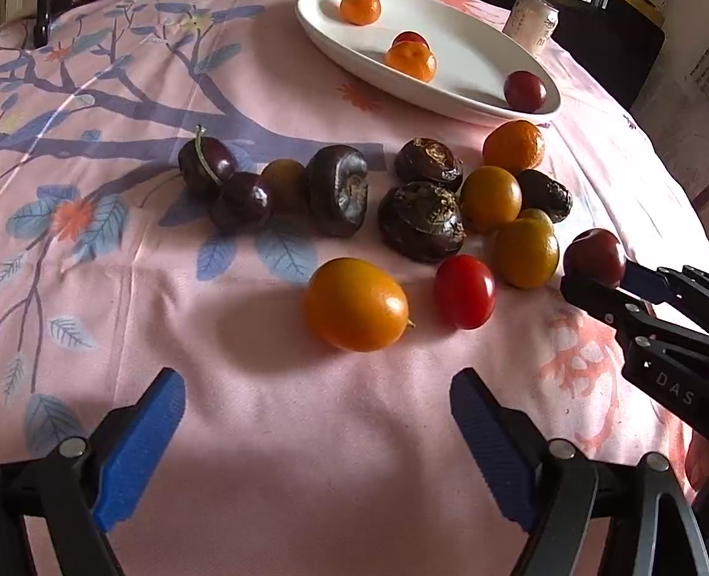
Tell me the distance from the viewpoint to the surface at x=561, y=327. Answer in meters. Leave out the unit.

0.188

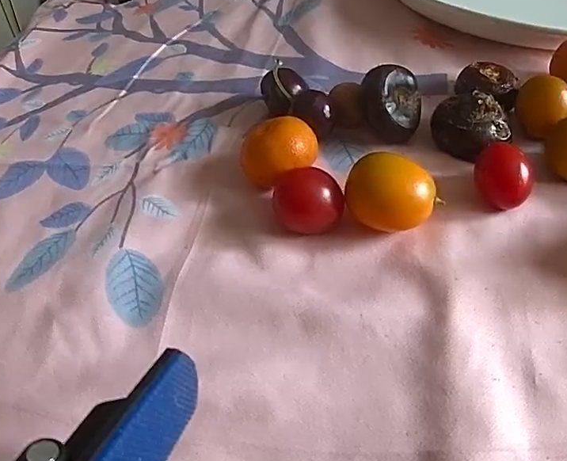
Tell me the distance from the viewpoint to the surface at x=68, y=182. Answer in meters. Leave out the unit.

0.273

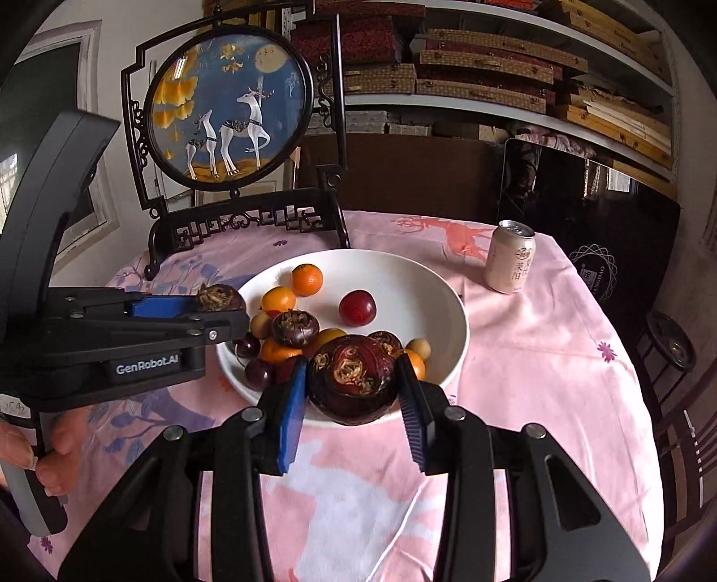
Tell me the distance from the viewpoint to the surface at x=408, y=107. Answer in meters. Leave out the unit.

0.996

